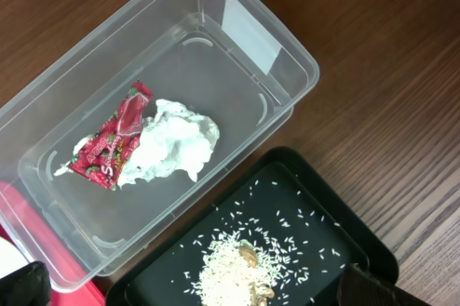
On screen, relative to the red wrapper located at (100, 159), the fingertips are lower.
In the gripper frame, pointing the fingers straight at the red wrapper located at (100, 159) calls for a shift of 10.6 centimetres to the left and 6.1 centimetres down.
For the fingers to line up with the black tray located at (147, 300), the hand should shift 5.5 centimetres to the left.
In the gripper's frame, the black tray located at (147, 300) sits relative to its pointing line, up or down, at 21.9 centimetres down.
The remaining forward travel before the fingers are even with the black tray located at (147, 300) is 18.3 centimetres.
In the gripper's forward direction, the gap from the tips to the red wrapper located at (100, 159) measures 23.6 centimetres.
